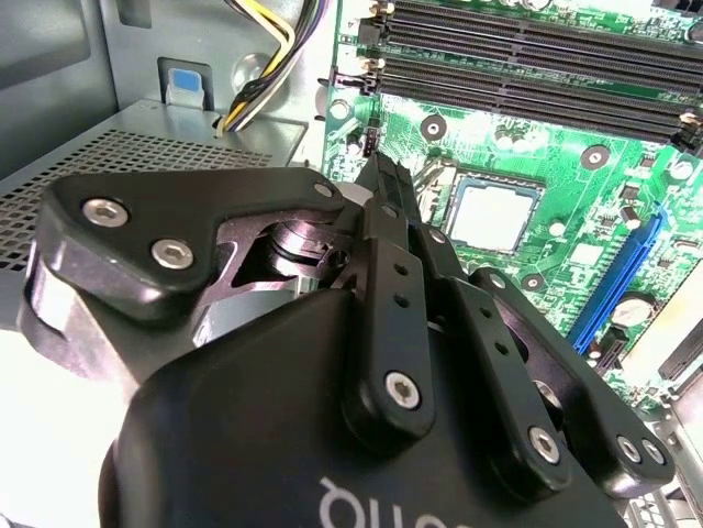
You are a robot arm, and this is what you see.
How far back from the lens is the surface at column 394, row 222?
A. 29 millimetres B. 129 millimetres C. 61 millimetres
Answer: B
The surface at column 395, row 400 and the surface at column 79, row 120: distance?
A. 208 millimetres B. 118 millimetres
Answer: A
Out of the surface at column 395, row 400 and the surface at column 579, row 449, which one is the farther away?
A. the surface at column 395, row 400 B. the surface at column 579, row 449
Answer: B
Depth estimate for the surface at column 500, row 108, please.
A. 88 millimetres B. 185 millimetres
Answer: B
